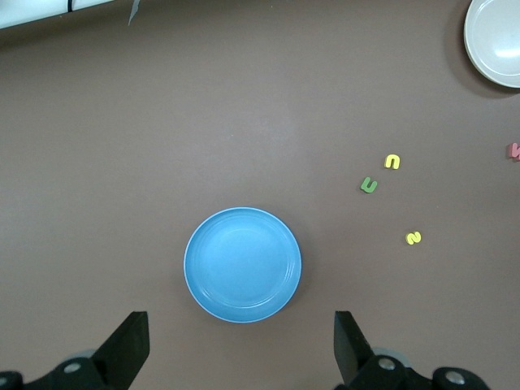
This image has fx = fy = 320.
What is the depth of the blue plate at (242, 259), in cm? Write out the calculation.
Physical size ≈ 19.7 cm
Opposite edges: (184, 265), (301, 265)
Apparent size = 301 − 184 = 117 px
Distance from the camera = focal length × physical size / apparent size = 320 × 19.7 / 117 = 53.9 cm
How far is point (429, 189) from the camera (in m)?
0.557
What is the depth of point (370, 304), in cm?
56.1
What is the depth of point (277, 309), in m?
0.532
